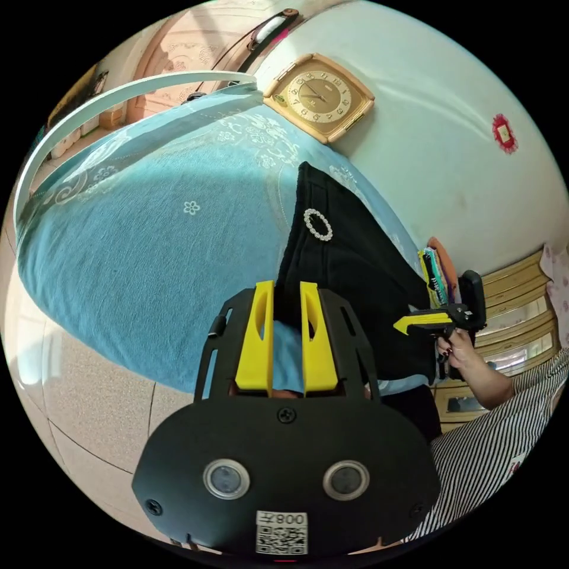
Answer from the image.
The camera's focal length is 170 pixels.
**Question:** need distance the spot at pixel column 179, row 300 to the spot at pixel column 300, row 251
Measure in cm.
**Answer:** About 23.8 cm

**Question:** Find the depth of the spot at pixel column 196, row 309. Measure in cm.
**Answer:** About 20.9 cm

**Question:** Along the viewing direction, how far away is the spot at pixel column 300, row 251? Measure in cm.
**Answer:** About 33.5 cm

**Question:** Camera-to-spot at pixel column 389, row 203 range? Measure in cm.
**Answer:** About 104.4 cm

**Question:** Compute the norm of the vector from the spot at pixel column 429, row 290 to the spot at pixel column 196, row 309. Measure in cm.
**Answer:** About 154.1 cm

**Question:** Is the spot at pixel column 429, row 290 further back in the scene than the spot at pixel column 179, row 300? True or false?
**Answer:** True

